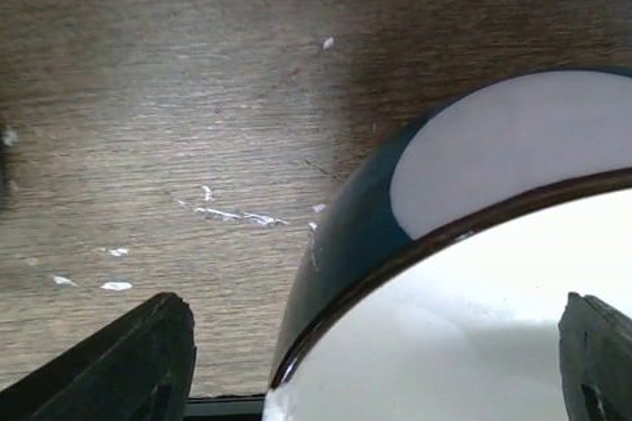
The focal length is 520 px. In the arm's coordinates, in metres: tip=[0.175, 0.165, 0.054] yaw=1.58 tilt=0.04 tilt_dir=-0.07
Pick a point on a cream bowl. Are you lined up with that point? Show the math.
Cream bowl: pixel (546, 353)
Spot straight below the gripper: (378, 194)
Gap right in the picture ≈ 0.046 m
Gap up in the picture ≈ -0.042 m
Picture right, in the arm's axes = (cos(yaw), sin(yaw)) = (cos(1.58), sin(1.58)) = (-0.009, 1.000)
Picture up, in the arm's axes = (-sin(yaw), cos(yaw)) = (-1.000, -0.009)
Move = gap right × picture right + gap up × picture up = 0.046 × (-0.009, 1.000) + (-0.042) × (-1.000, -0.009) = (0.042, 0.046) m
Goal = tip + move = (0.175, 0.165) + (0.042, 0.046) = (0.217, 0.211) m
Length of the move = √(0.042² + 0.046²) = 0.062 m
Lined up (within 0.02 m)? 0.062 ≥ 0.02, so no
